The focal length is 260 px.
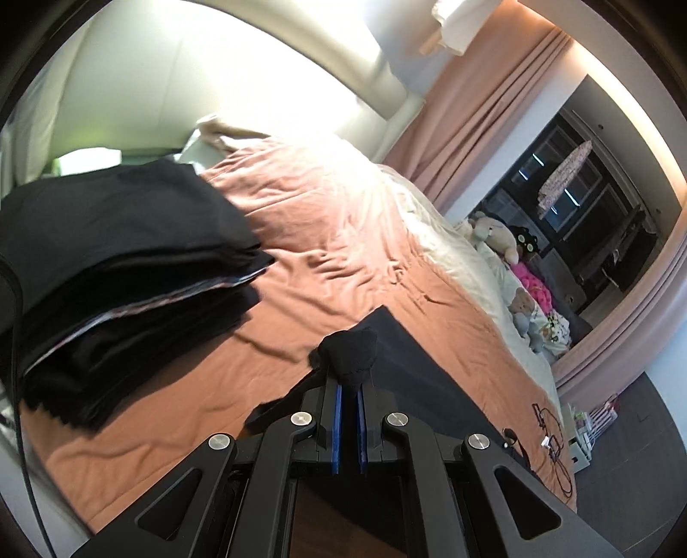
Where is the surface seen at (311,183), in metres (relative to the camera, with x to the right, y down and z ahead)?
(-0.061, -0.222, 0.475)

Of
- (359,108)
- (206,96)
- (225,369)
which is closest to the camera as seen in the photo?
(225,369)

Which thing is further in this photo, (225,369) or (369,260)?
(369,260)

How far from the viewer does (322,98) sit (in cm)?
66.8

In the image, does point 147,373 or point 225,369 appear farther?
point 225,369

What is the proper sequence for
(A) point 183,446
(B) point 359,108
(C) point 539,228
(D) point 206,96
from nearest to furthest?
(A) point 183,446, (D) point 206,96, (B) point 359,108, (C) point 539,228

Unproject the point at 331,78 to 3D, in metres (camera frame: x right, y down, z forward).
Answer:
(-0.038, -0.696, 0.624)

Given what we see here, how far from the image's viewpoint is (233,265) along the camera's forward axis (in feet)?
0.68

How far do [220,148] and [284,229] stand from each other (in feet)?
0.72

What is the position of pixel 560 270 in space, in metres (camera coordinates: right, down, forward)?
(1.876, -0.249, 1.723)

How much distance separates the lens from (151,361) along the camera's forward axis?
17.7cm

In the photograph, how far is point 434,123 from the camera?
1.15m

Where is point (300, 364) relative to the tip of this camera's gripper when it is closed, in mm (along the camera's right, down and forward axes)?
(-54, 48, 196)

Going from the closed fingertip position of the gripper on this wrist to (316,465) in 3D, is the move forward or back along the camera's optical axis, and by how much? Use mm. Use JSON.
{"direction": "back", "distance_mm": 67}

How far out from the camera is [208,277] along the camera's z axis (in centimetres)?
18.9

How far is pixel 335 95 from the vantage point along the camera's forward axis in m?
0.70

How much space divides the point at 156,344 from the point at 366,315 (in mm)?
357

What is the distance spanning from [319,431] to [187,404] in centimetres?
20.3

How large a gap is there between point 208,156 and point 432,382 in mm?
606

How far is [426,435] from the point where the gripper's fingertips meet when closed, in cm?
6.8

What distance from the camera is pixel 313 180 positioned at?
480 mm

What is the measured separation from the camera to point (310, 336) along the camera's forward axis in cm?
36.8

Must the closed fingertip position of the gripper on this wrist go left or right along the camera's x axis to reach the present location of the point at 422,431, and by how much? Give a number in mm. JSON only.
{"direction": "right", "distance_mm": 23}

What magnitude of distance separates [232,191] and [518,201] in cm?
224.3

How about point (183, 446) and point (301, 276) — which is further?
point (301, 276)

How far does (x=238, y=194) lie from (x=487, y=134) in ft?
4.34

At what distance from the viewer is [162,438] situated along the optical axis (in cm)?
16.7
